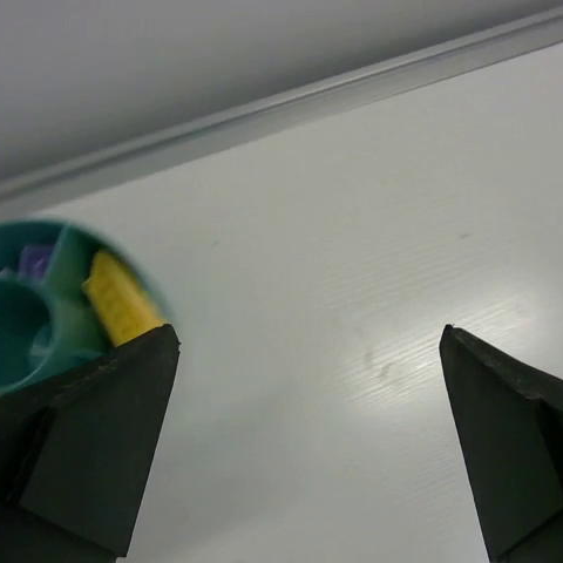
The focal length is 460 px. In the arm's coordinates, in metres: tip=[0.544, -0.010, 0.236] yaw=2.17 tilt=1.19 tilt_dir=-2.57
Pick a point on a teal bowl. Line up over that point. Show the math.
Teal bowl: pixel (20, 230)
Spot straight below the gripper: (303, 394)
Offset right in the image: about -0.180 m
Offset up in the image: about 0.094 m
Image right, in the arm's axes = (cos(yaw), sin(yaw)) = (cos(2.17), sin(2.17)) = (-0.564, 0.826)
Image up, in the arm's axes = (-sin(yaw), cos(yaw)) = (-0.826, -0.564)
Move = offset right * image right + offset up * image up = -0.180 * (-0.564, 0.826) + 0.094 * (-0.826, -0.564) = (0.024, -0.202) m
Target = tip + move = (0.544, -0.010) + (0.024, -0.202) = (0.568, -0.212) m
Distance to move = sqrt(0.024^2 + (-0.202)^2) = 0.203 m
Lined up before the move (within 0.02 m)? 0.203 >= 0.02, so no
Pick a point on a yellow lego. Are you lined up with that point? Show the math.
Yellow lego: pixel (121, 299)
Spot straight below the gripper: (303, 394)
Offset right in the image: about -0.109 m
Offset up in the image: about 0.048 m
Image right, in the arm's axes = (cos(yaw), sin(yaw)) = (cos(2.17), sin(2.17)) = (-0.564, 0.826)
Image up, in the arm's axes = (-sin(yaw), cos(yaw)) = (-0.826, -0.564)
Move = offset right * image right + offset up * image up = -0.109 * (-0.564, 0.826) + 0.048 * (-0.826, -0.564) = (0.022, -0.117) m
Target = tip + move = (0.544, -0.010) + (0.022, -0.117) = (0.566, -0.127) m
Distance to move = sqrt(0.022^2 + (-0.117)^2) = 0.119 m
Lined up (within 0.02 m)? 0.119 >= 0.02, so no
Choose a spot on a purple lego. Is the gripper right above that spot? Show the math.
Purple lego: pixel (33, 262)
Spot straight below the gripper: (303, 394)
Offset right in the image: about -0.186 m
Offset up in the image: about 0.084 m
Image right, in the arm's axes = (cos(yaw), sin(yaw)) = (cos(2.17), sin(2.17)) = (-0.564, 0.826)
Image up, in the arm's axes = (-sin(yaw), cos(yaw)) = (-0.826, -0.564)
Move = offset right * image right + offset up * image up = -0.186 * (-0.564, 0.826) + 0.084 * (-0.826, -0.564) = (0.036, -0.201) m
Target = tip + move = (0.544, -0.010) + (0.036, -0.201) = (0.580, -0.211) m
Distance to move = sqrt(0.036^2 + (-0.201)^2) = 0.204 m
Lined up (within 0.02 m)? 0.204 >= 0.02, so no
